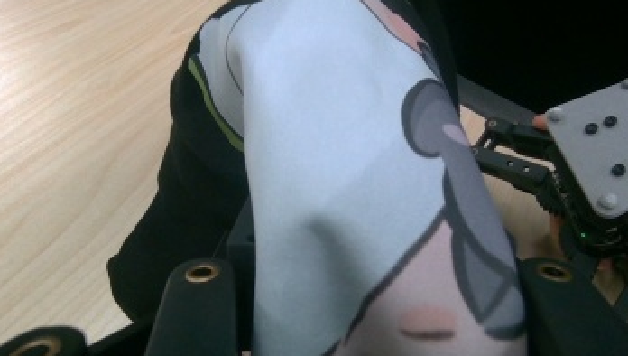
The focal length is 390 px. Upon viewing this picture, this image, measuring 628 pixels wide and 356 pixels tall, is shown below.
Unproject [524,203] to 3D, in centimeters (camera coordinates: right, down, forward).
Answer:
(16.0, 1.9, 29.6)

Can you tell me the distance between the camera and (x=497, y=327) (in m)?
0.060

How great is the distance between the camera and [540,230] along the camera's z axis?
0.286 m

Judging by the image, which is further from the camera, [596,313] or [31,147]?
[31,147]

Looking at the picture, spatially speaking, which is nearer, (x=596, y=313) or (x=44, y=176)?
(x=596, y=313)

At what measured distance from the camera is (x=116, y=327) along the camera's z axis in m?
0.192

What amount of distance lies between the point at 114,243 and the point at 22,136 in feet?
0.308

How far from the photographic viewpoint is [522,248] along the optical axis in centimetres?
27.3

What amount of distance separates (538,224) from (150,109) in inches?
11.50

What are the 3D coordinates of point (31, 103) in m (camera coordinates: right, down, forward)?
(-0.181, -0.047, 0.251)

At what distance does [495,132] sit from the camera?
24.6 cm

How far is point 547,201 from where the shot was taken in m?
0.218

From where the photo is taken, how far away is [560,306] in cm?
6.2

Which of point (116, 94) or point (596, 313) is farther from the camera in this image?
point (116, 94)

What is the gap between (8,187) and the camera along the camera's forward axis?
0.717ft

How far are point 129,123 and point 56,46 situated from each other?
90 millimetres

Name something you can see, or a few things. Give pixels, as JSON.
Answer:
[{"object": "pillow", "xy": [341, 172]}]

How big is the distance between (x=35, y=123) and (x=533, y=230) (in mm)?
345
